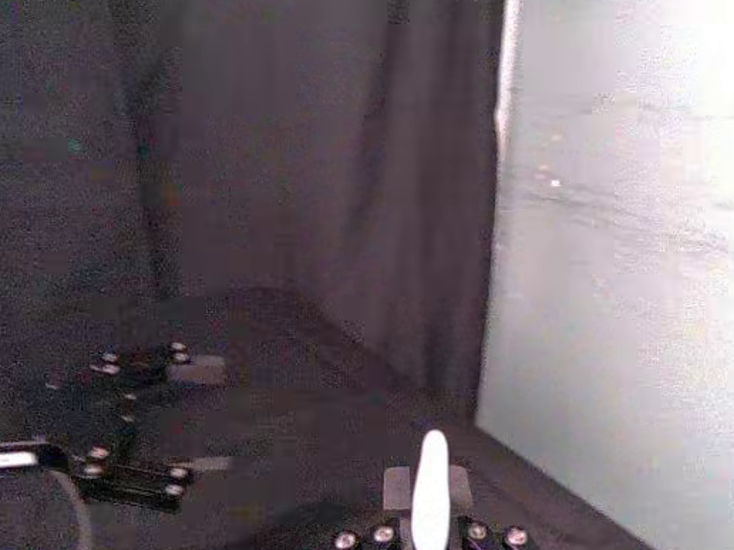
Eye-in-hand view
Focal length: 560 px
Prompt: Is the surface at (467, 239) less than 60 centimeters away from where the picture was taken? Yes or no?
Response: No

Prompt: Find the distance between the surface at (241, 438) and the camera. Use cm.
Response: 50.3

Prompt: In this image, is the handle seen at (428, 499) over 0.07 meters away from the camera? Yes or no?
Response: Yes

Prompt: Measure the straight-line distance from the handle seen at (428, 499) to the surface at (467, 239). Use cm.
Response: 72.1

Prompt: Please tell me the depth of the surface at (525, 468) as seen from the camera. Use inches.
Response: 18.1

